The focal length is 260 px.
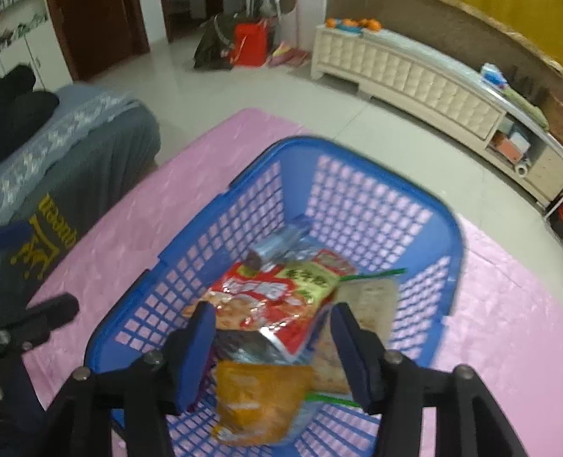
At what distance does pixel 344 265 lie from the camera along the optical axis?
0.895 feet

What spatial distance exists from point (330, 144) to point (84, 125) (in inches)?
24.05

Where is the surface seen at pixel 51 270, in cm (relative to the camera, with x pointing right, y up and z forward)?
(-55.8, -9.5, 43.8)

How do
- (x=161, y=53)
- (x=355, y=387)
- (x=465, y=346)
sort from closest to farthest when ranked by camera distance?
1. (x=355, y=387)
2. (x=465, y=346)
3. (x=161, y=53)

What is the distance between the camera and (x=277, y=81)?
1.41 meters

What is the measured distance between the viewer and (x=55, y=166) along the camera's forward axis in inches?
15.58

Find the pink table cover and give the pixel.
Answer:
(525, 334)

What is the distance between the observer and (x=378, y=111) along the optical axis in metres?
1.26

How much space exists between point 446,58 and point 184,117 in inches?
57.30

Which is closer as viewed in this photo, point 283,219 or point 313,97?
point 283,219

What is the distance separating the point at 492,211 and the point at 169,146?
1.54m

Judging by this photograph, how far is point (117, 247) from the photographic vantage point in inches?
11.29

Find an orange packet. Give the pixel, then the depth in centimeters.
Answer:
[258,401], 13.9 centimeters

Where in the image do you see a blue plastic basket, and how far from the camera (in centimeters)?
(451, 249), 16.8 centimeters

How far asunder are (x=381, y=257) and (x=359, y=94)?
1432 millimetres

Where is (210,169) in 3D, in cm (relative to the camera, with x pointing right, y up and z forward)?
(-10.4, 8.8, 36.6)

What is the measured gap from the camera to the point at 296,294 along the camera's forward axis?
222 millimetres

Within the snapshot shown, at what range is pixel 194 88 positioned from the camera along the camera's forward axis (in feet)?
4.48

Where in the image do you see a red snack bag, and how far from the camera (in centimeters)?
[267, 296], 20.9 centimeters

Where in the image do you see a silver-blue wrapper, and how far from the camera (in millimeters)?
(284, 243), 251 millimeters

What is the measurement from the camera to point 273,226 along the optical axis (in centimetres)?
26.7

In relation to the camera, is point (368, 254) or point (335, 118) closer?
point (368, 254)

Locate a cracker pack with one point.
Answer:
(373, 300)
